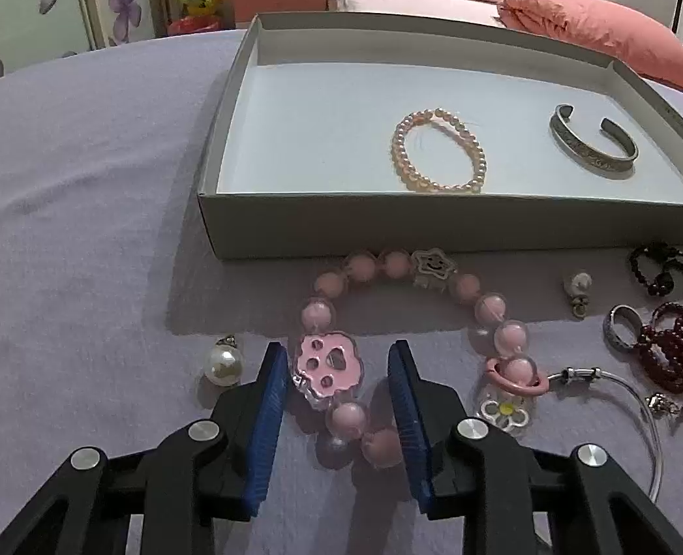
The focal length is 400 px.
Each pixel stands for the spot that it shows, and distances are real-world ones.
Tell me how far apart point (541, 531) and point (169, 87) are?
31.0 centimetres

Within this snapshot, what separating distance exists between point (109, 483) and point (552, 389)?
135 mm

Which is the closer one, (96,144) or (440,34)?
(96,144)

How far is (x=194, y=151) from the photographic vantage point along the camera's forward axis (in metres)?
0.192

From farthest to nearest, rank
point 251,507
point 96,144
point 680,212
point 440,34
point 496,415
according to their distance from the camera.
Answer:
point 440,34, point 96,144, point 680,212, point 496,415, point 251,507

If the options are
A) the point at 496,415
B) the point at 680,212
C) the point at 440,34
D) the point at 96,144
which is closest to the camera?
the point at 496,415

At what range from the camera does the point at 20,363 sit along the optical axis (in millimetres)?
117

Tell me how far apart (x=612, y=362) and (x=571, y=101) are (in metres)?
0.223

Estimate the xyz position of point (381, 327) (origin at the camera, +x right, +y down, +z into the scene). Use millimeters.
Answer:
(14, 17, 138)

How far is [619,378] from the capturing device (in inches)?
4.77

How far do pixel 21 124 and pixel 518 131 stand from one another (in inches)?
13.96

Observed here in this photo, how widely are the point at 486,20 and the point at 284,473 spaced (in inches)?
62.75

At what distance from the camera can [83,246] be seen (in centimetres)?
15.2

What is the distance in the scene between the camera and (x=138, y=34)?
138.2 cm

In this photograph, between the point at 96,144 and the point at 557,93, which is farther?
the point at 557,93

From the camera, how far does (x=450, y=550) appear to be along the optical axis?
9.4 cm

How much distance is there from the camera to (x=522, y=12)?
3.551 feet

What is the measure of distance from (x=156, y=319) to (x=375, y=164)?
4.77 inches

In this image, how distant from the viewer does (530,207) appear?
135mm

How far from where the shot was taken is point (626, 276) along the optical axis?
157mm

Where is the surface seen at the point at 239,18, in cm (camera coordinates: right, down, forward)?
(-46.9, -118.0, 152.8)

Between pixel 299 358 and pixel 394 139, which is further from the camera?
pixel 394 139

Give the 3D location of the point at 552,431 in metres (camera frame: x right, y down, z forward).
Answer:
(0.071, 0.053, 0.116)
